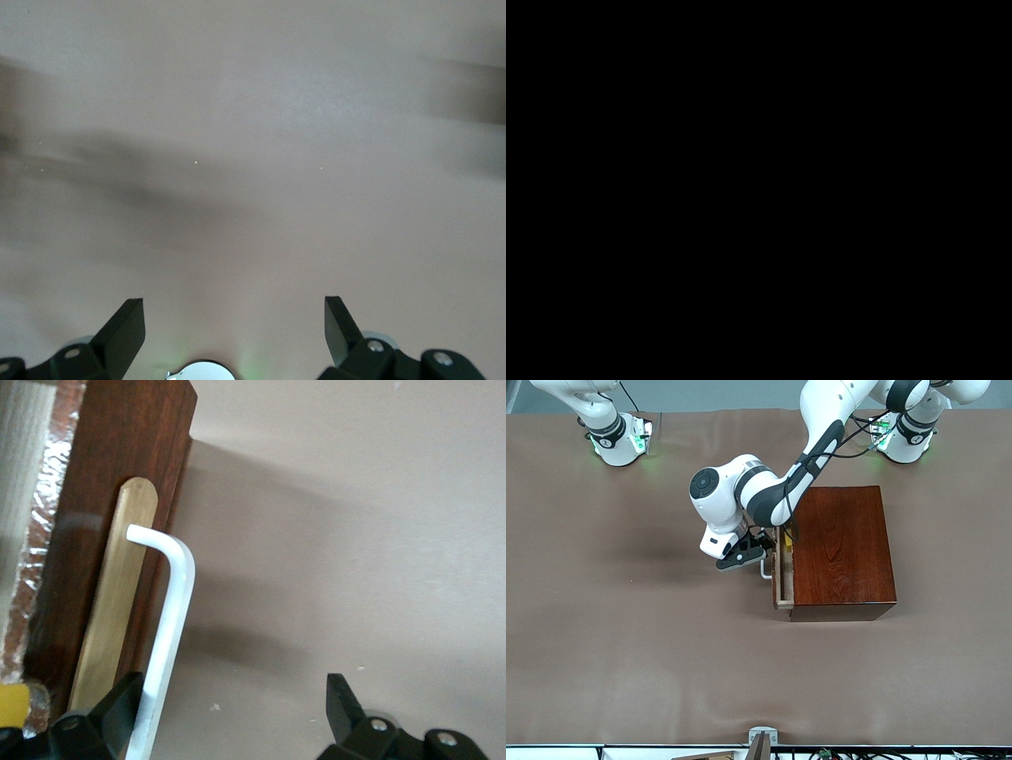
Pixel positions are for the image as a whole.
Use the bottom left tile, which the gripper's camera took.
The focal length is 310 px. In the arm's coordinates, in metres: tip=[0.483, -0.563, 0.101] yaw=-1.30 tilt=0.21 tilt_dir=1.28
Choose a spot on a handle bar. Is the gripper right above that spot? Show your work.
Handle bar: at (169, 632)
Going straight down, the gripper lands at: (266, 645)
Offset right in the picture ≈ -0.019 m
Offset up in the picture ≈ 0.036 m
Picture right, in the arm's axes = (cos(yaw), sin(yaw)) = (cos(-1.30), sin(-1.30)) = (0.267, -0.964)
Picture up, in the arm's axes = (-sin(yaw), cos(yaw)) = (0.964, 0.267)
Move = offset right × picture right + offset up × picture up = -0.019 × (0.267, -0.964) + 0.036 × (0.964, 0.267) = (0.030, 0.028) m
Goal = tip + move = (0.483, -0.563) + (0.030, 0.028) = (0.513, -0.535) m
Distance to move = √(0.030² + 0.028²) = 0.041 m
Lined up (within 0.02 m)? 0.041 ≥ 0.02, so no
